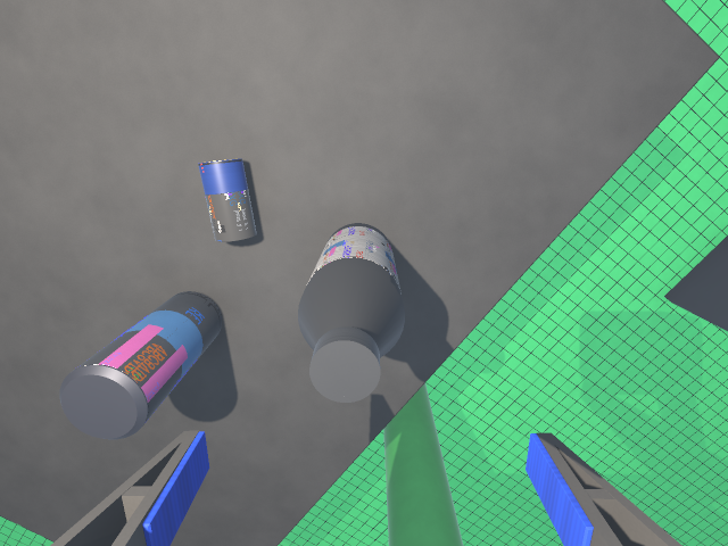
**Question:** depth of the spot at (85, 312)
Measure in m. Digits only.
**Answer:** 0.364

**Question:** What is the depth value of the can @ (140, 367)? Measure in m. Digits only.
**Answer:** 0.244

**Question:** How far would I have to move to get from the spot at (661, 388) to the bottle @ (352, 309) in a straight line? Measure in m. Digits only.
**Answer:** 1.678

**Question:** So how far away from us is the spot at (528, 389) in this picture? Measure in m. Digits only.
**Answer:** 1.424

